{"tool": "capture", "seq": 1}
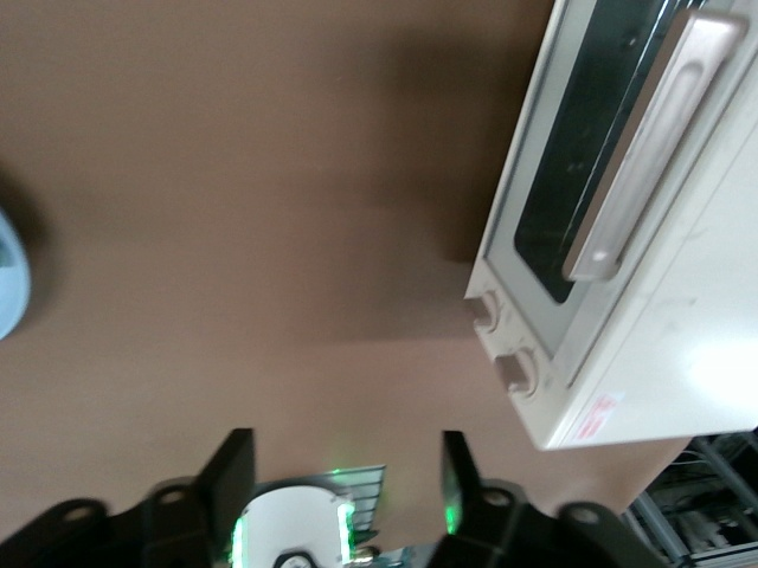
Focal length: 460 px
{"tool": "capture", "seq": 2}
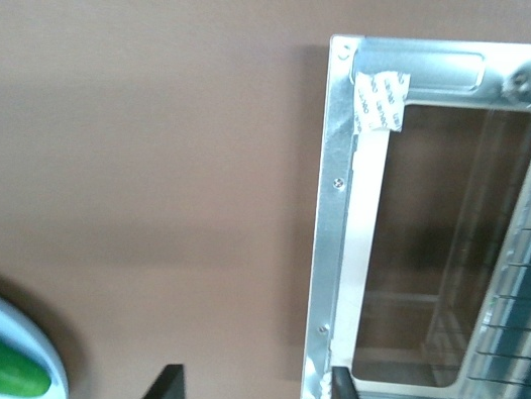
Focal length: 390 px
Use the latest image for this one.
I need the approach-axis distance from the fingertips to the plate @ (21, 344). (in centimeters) 19.8 centimetres from the fingertips.
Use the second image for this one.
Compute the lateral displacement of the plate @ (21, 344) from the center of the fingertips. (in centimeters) 24.1 centimetres to the left to line up with the plate @ (21, 344).
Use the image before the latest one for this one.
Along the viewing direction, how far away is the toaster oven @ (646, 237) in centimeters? Roughly 23.8 centimetres from the viewpoint.
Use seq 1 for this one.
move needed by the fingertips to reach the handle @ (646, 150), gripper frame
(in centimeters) The move is 13.5 centimetres to the right, 10.9 centimetres up and 7.7 centimetres forward.
